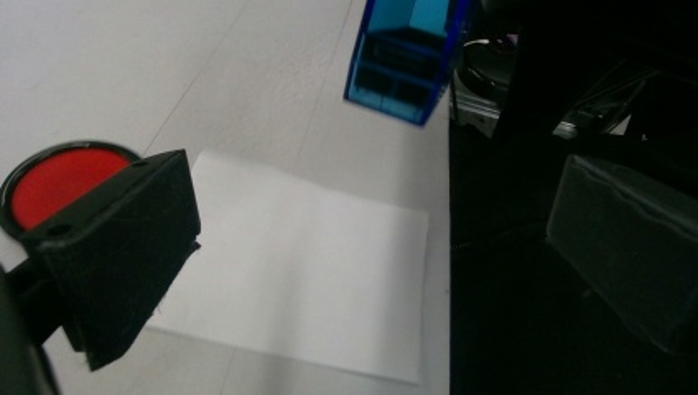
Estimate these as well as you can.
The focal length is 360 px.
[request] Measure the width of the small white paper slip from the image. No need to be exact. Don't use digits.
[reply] thirteen centimetres
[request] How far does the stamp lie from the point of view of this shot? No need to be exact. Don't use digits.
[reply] twelve centimetres
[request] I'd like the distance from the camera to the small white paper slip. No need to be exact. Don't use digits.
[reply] twenty centimetres
